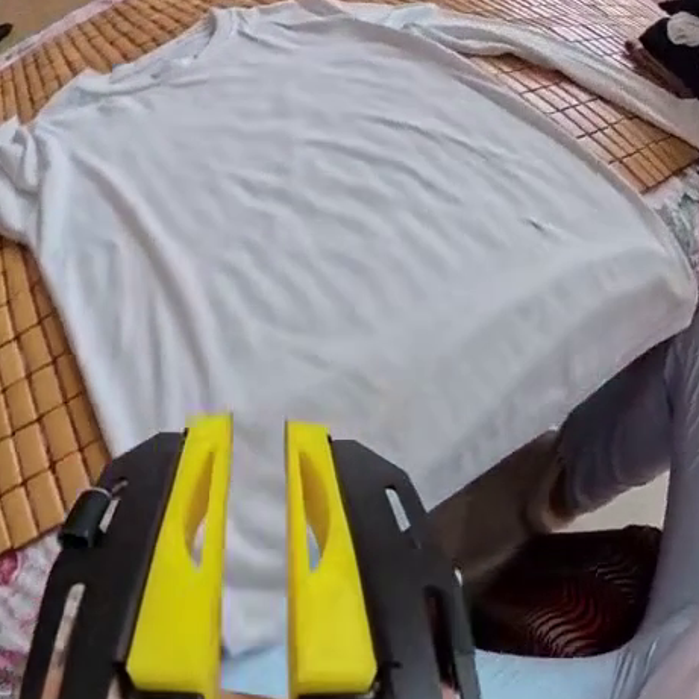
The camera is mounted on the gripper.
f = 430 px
Query: Of the two, point (260, 542) and point (472, 275), which is closest to the camera?
[A] point (472, 275) [B] point (260, 542)
Result: [B] point (260, 542)
Query: How long would a straight line from point (260, 542) to point (487, 291) be?
[A] 2.5 cm [B] 11.6 cm [C] 5.4 cm [D] 25.0 cm
Result: [D] 25.0 cm
Query: Please tell me the depth of point (487, 291) as seen from the camera.
[A] 15.5 cm [B] 33.5 cm
Result: [B] 33.5 cm
Query: Farther one, point (505, 484) or point (90, 410)?
[A] point (505, 484) [B] point (90, 410)
Result: [A] point (505, 484)
Query: How much distance lies between point (505, 484) and point (472, 275), point to point?
[A] 66.3 cm [B] 44.2 cm [C] 99.4 cm
Result: [A] 66.3 cm
Query: From point (34, 164), how far is point (21, 523)?
[A] 41.2 cm [B] 73.9 cm
Result: [A] 41.2 cm
Query: Under 90 cm from the camera, point (34, 164)?
[A] No [B] Yes
Result: [B] Yes
